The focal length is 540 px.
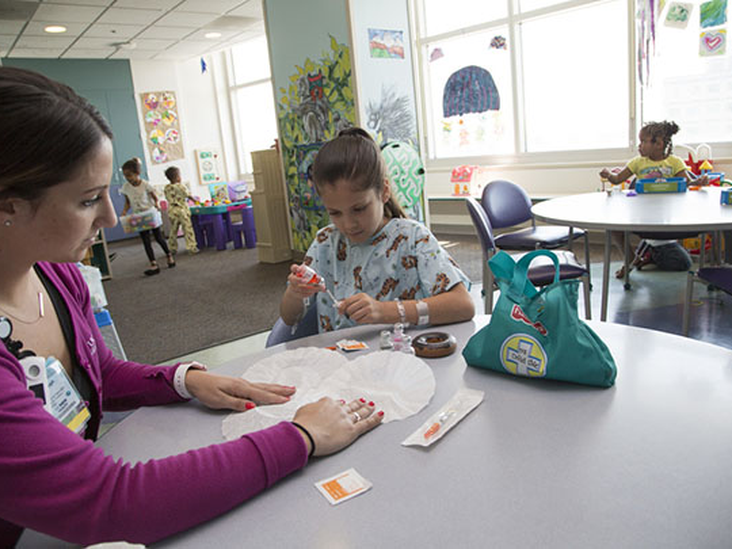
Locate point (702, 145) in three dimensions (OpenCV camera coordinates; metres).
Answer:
(2.85, -1.09, 4.49)

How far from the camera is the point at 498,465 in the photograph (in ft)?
2.43

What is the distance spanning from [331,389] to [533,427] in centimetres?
37

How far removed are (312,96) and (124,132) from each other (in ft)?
18.0

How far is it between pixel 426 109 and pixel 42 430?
682cm

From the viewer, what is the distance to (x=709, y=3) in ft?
14.4

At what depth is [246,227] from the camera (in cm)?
740

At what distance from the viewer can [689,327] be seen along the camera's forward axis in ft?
9.42

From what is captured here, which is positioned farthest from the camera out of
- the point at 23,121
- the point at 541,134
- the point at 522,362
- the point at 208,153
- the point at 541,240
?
the point at 208,153

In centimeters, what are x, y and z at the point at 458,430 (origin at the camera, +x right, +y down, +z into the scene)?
(15, 25, 84)

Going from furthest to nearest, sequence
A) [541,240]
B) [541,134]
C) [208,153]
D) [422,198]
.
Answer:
[208,153]
[541,134]
[422,198]
[541,240]

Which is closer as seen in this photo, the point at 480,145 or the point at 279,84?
the point at 279,84

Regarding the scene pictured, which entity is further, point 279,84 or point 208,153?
point 208,153

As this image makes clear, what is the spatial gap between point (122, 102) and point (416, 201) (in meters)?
6.93

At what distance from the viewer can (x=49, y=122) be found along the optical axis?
714 mm

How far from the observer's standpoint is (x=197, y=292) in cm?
508

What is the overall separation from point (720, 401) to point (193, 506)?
0.81 metres

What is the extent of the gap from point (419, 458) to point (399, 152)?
370cm

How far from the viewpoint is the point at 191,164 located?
10.3 meters

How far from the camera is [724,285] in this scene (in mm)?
2368

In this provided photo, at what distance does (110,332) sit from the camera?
252 centimetres

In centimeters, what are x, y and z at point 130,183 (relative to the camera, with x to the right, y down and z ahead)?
(-269, -104, 614)

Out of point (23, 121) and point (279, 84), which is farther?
point (279, 84)
